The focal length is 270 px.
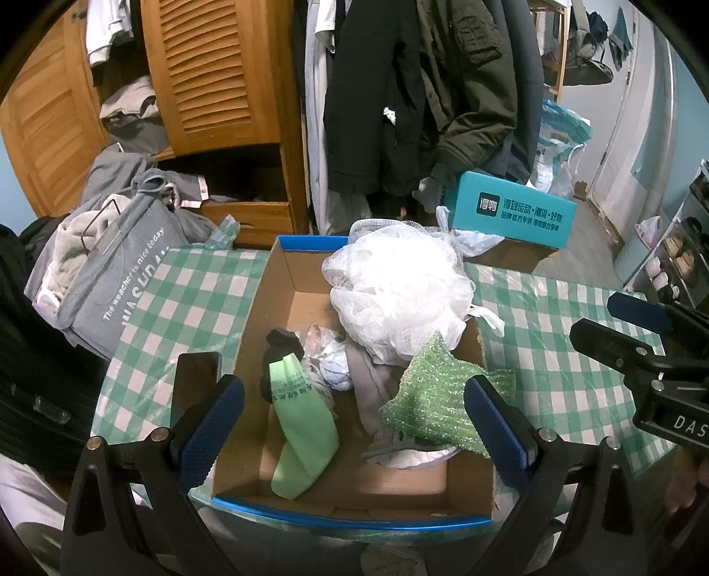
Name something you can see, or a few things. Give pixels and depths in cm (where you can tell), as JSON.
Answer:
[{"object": "black sock", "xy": [283, 343], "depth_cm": 29.4}, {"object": "pale green pouch", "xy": [301, 421], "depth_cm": 25.2}, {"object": "white mesh bath pouf", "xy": [399, 287]}, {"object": "green-and-white checked tablecloth", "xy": [185, 305], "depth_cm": 39.9}, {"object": "glittery green scrubbing cloth", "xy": [434, 398], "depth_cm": 18.6}, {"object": "cardboard box", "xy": [247, 354], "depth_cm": 25.2}]

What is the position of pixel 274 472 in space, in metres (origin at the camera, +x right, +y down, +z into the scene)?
(-0.090, 0.199, 0.254)

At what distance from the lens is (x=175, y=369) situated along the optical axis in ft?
1.10

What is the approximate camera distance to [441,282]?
210 mm

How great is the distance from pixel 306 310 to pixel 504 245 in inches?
19.97

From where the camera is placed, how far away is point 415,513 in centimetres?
20.2

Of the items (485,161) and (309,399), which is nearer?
(309,399)

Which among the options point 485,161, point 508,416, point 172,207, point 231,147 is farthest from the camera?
point 172,207

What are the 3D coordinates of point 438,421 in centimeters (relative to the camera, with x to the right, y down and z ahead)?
(6.3, 9.0, 17.8)

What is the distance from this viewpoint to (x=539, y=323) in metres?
0.37

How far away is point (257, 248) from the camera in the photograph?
946mm

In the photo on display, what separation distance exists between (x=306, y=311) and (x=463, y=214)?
40.3cm

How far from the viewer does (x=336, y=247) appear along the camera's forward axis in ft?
1.10

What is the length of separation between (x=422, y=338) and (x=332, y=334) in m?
0.17

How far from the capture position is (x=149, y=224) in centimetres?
42.2

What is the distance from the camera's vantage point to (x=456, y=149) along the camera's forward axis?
1.553 ft

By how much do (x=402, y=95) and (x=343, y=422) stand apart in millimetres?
615

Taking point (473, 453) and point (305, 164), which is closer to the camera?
point (473, 453)
